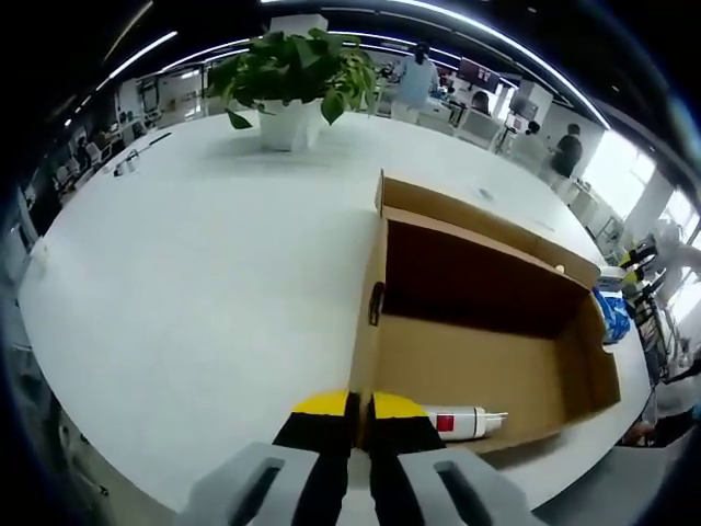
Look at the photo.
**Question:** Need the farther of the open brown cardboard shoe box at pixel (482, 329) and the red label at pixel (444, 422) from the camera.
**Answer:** The open brown cardboard shoe box is deeper.

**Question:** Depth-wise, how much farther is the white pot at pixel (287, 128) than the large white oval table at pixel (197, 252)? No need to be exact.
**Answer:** I'd say 149 mm.

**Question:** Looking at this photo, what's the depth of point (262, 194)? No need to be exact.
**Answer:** Depth: 321 mm.

